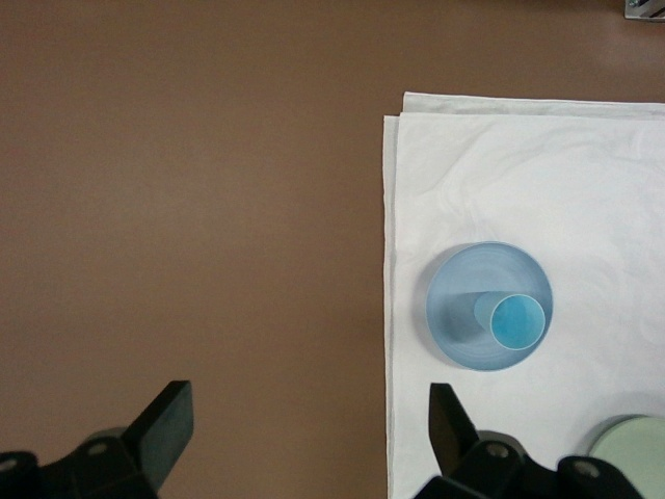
Query: Hooking the blue plate at (483, 267) and towing it leftward across the picture would take it which way, toward the centre or away from the centre?
Result: toward the centre
Query: Looking at this photo's reflection in a mirror, which side of the picture is the cup on, left or right?
Result: left
